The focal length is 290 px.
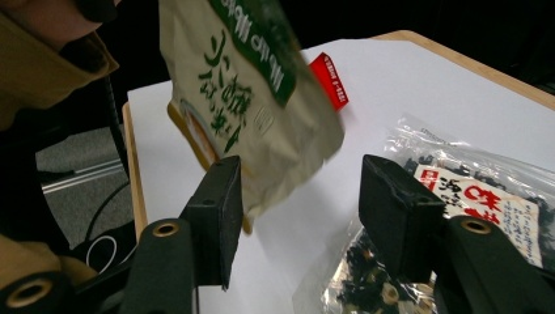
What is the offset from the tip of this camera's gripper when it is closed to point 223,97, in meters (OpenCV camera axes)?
(-0.038, -0.039, 0.043)

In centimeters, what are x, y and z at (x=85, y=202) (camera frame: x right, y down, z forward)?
(-78.2, 18.5, 115.4)

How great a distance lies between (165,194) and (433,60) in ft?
1.537

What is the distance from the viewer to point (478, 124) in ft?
1.163

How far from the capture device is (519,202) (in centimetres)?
24.8

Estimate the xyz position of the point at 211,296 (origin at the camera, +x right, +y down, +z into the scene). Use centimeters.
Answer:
(-5.2, 11.0, 22.3)

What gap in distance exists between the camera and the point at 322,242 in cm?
25.0

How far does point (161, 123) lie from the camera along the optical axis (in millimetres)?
385

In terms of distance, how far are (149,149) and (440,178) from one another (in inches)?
12.74

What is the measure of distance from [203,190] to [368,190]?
5.2 cm

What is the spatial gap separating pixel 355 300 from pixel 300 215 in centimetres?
9.2

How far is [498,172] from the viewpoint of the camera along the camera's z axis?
0.281 m

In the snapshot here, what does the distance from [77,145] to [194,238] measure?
1.643 meters

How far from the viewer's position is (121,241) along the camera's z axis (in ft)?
1.153

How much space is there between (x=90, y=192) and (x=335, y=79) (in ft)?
3.914

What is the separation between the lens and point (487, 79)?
0.438 meters

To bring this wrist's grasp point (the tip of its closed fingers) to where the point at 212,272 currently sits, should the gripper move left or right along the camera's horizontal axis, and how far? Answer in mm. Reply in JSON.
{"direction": "left", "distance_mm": 25}

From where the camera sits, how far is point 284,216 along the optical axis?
0.892 feet

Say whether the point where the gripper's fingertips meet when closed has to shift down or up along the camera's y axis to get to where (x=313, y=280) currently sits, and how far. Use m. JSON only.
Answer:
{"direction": "down", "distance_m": 0.093}

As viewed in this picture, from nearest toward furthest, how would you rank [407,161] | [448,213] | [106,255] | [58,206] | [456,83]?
[448,213]
[407,161]
[106,255]
[456,83]
[58,206]

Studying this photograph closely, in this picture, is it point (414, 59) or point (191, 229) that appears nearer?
point (191, 229)

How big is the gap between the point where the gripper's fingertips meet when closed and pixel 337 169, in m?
0.207

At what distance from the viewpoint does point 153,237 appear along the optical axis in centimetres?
6.2

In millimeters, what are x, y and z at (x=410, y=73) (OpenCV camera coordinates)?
(211, -132, 449)

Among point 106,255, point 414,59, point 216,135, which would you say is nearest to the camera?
point 216,135

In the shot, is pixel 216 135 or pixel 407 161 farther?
pixel 407 161

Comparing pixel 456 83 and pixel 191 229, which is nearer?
pixel 191 229
